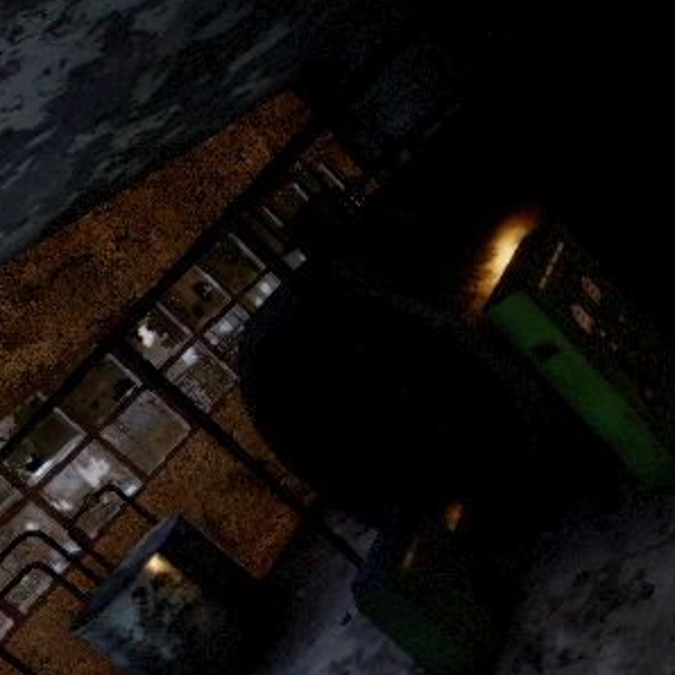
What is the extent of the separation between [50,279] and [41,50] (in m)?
6.95

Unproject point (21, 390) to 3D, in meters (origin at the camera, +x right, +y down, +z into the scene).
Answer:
(-4.82, 0.75, 12.85)

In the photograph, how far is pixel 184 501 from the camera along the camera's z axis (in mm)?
13522

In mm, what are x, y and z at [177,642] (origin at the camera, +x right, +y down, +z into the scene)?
(-1994, 4054, 10796)

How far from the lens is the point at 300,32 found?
14828mm

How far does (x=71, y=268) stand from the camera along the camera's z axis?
46.4 ft

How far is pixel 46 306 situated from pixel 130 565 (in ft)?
15.6

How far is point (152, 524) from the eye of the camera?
12884mm

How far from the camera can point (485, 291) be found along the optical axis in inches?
263

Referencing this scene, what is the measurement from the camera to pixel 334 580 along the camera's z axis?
11.1 metres

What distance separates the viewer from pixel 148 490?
43.6 ft

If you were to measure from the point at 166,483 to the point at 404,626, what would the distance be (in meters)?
7.47

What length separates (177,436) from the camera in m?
28.9

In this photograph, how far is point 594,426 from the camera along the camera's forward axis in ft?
20.9

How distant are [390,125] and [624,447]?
46.4ft

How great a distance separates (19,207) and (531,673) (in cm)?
925

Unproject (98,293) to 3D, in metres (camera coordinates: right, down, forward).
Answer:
(-4.14, -0.90, 14.23)
